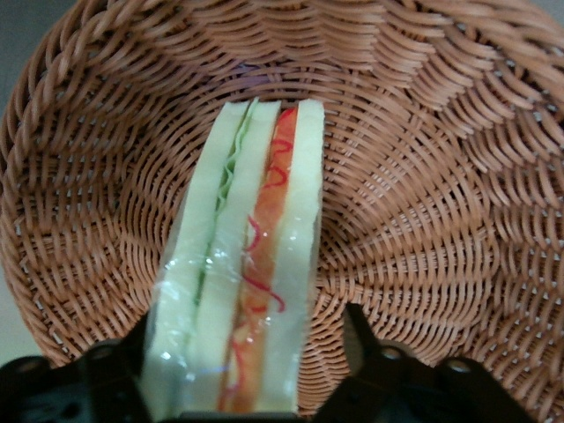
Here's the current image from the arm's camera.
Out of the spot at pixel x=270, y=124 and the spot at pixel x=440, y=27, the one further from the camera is the spot at pixel x=270, y=124.
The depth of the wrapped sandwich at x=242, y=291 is 11.1 cm.
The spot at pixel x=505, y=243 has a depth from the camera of 16.3 cm.
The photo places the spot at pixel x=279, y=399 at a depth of 10.6 cm.
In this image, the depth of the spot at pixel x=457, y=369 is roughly 9.7 cm.
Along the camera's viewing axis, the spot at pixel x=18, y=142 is 14.9 cm out.
